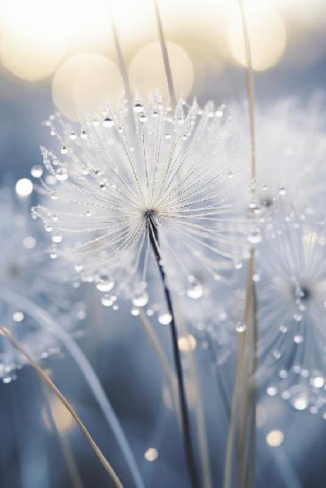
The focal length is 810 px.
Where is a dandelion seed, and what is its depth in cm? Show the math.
Location: (147, 195)
Opposite edges: (35, 208), (247, 195)
Span in the image = sqrt((247 - 35)**2 + (208 - 195)**2) = 212 px
Actual span ~ 4.3 cm
Distance = focal length * actual span / span in the image = 810 * 4.3 / 212 = 16.4 cm
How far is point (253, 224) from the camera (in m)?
0.159
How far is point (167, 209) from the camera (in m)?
0.163
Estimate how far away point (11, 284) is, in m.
0.209
